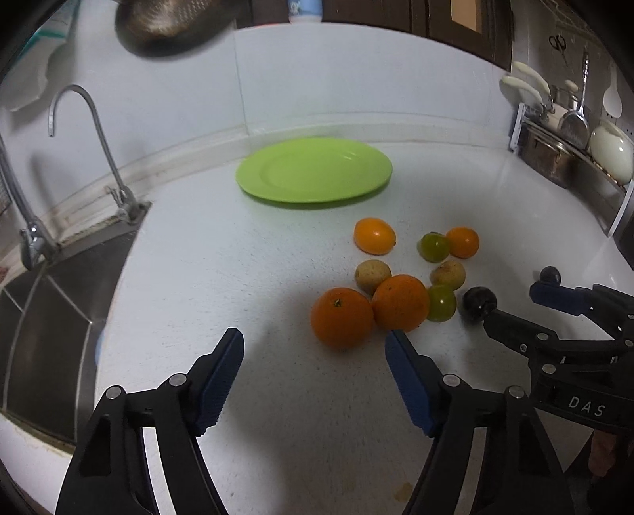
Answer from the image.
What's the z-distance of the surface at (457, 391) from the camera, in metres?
The depth is 0.064 metres.
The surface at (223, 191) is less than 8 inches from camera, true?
Nope
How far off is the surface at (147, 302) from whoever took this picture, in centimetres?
It's 19.0 centimetres away.
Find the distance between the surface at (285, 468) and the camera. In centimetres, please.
Its depth is about 10.5 centimetres.
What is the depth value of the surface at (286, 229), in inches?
It's about 9.7 inches away.
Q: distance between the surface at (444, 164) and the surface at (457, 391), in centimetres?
I'd say 41.8 centimetres.
